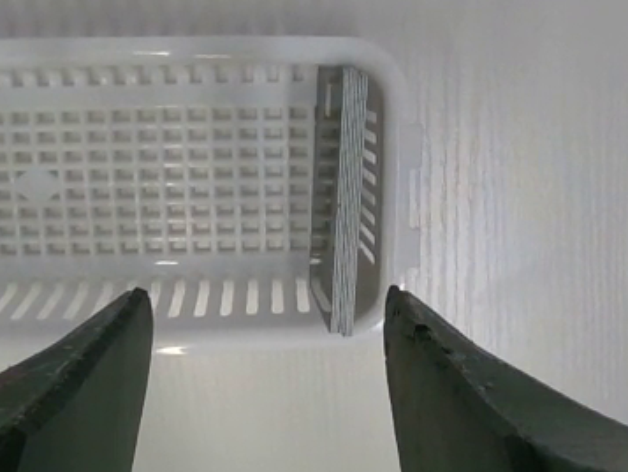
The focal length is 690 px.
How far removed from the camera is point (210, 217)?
27.1 centimetres

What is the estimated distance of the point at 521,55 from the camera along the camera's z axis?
0.867 ft

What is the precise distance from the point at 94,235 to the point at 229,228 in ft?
0.17

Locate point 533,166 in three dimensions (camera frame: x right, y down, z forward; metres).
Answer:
(0.087, -0.028, 0.276)

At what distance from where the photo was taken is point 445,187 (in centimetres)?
27.5

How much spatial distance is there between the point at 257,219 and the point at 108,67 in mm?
81

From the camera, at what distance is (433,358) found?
106 mm

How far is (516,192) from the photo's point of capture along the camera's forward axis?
10.94 inches

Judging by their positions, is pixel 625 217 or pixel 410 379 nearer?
pixel 410 379

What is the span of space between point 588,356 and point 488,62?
0.13m

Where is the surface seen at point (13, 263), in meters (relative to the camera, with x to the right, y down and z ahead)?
(-0.120, 0.011, 0.270)

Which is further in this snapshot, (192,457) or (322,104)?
(192,457)

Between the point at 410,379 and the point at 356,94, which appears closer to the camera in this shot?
the point at 410,379

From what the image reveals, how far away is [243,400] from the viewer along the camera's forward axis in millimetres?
293

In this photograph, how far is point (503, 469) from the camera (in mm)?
75

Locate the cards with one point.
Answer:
(342, 198)

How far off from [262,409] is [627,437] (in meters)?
0.23

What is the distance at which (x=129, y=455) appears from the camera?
0.13 metres
